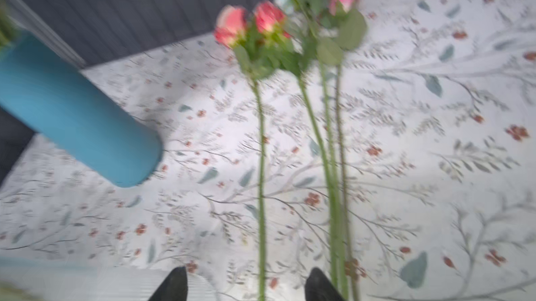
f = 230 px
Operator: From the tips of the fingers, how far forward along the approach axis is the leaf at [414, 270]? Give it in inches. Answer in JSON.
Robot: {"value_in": 2.8}
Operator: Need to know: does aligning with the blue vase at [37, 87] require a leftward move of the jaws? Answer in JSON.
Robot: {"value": true}
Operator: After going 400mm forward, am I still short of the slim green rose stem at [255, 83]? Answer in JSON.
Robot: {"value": false}
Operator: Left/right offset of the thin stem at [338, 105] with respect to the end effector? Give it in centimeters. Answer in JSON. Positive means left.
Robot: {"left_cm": -13.1}
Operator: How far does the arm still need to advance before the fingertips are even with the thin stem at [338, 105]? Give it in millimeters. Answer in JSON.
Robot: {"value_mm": 244}
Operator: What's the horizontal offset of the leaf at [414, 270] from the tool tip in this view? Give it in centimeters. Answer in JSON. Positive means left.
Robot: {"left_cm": -15.1}
